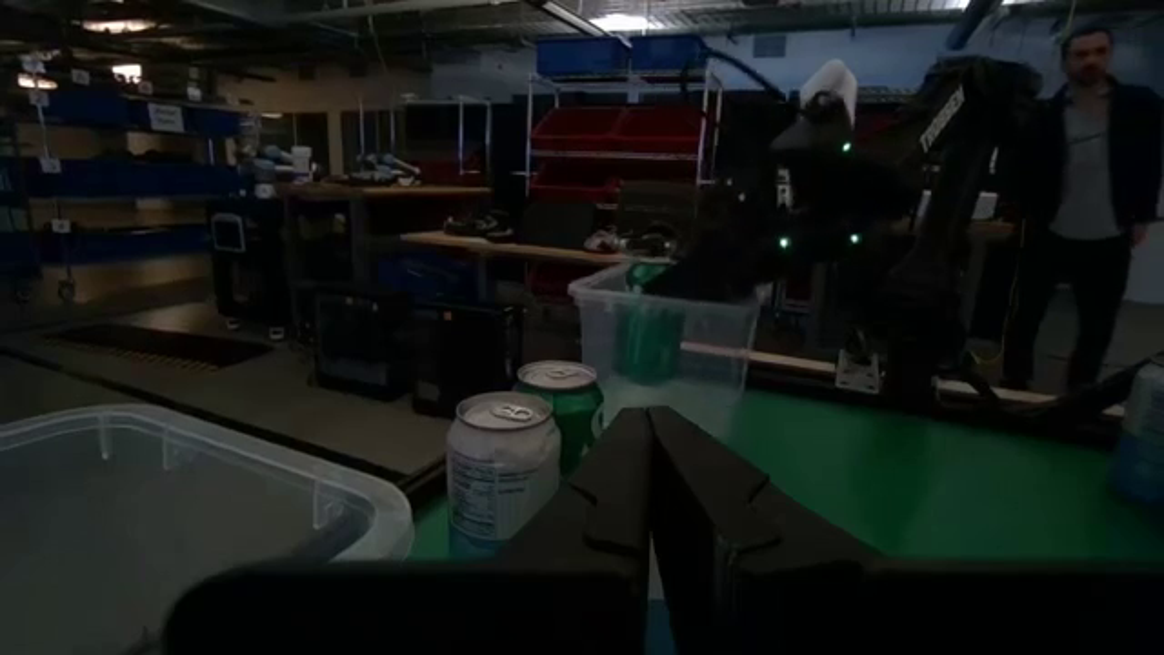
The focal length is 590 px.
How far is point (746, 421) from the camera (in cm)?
64.6
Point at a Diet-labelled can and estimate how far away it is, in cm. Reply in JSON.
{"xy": [502, 446], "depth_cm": 30.9}
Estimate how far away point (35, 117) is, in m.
3.732
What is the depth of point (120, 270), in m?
4.022
